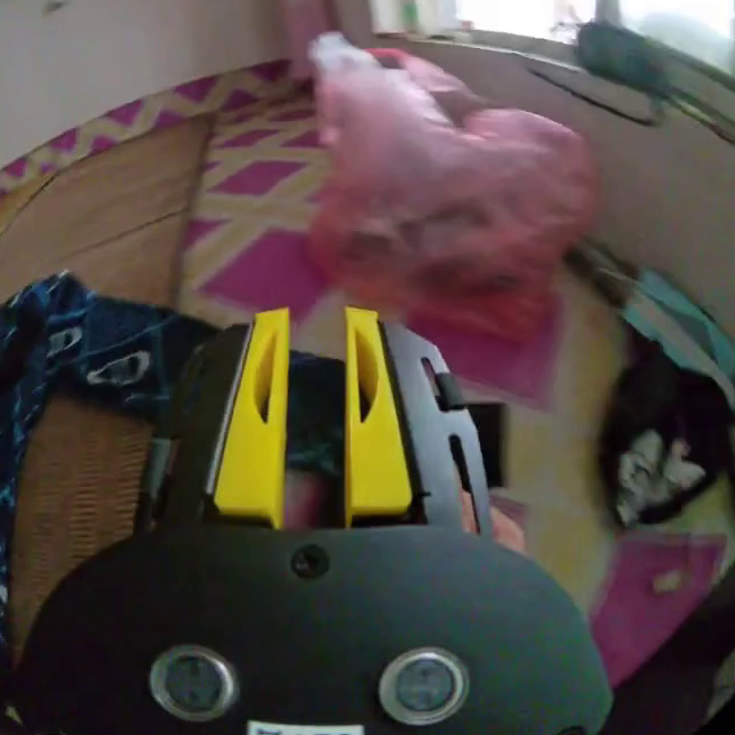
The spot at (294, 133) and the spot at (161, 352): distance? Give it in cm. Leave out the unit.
83.6
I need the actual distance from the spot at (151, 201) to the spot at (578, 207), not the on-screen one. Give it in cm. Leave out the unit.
85.9
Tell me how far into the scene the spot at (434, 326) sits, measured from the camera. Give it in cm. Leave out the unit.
41.0
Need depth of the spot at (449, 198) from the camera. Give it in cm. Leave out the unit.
35.2
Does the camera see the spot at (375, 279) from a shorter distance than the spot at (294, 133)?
yes
